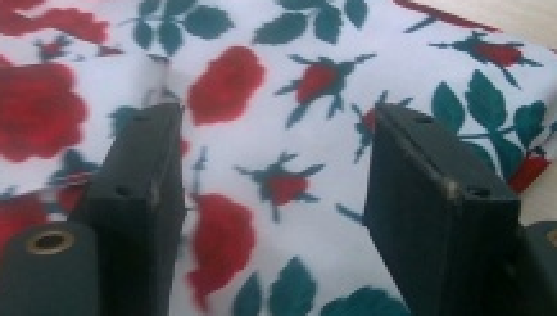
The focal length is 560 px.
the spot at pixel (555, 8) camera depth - 22 cm
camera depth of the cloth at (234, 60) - 19 cm
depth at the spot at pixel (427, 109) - 15 cm
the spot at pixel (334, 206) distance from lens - 15 cm
